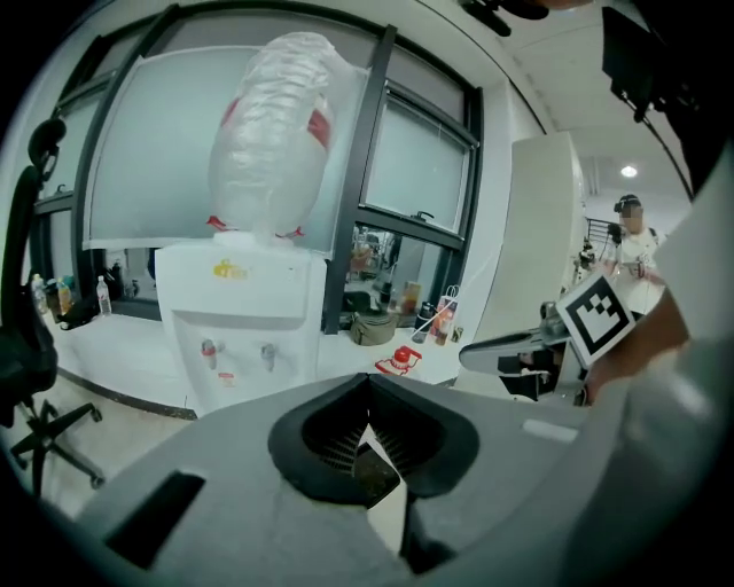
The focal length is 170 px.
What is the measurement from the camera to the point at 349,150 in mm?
736

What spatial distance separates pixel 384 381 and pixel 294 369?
32.7 cm

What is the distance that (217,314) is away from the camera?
0.235 metres

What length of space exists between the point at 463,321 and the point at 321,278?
1.159m

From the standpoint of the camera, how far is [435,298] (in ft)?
4.634

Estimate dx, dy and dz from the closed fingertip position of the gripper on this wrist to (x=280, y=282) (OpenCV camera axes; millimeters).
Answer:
(-147, -65, 150)

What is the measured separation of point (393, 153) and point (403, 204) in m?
0.317

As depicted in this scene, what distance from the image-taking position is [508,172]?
32.88 inches

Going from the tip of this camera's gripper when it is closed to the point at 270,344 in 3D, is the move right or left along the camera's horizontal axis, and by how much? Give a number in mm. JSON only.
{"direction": "left", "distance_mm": 176}

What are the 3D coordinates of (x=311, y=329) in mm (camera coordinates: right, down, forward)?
(-104, 74, 310)

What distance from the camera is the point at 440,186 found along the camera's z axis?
1032 mm

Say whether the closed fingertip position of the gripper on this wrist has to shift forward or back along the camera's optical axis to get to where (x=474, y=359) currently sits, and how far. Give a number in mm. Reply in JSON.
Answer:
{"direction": "forward", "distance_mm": 61}

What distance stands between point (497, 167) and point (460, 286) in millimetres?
923

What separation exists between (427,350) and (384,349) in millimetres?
271

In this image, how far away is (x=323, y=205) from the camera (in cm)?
80.9

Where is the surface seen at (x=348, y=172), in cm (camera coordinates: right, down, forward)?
(-9.2, -56.8, 74.0)

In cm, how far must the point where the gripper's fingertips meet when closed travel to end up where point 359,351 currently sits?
78.1

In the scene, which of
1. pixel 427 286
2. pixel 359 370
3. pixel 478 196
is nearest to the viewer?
pixel 359 370

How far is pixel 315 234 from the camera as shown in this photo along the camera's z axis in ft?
2.768

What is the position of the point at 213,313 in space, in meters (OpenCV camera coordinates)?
(-0.253, 0.039, 0.230)

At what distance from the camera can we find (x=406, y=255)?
1.247 meters

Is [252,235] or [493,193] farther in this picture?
[493,193]

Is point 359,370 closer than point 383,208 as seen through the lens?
Yes

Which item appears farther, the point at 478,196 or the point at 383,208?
the point at 478,196

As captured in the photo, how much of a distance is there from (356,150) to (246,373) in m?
0.982

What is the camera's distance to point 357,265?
1.129 m

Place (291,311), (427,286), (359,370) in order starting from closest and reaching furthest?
(291,311)
(359,370)
(427,286)
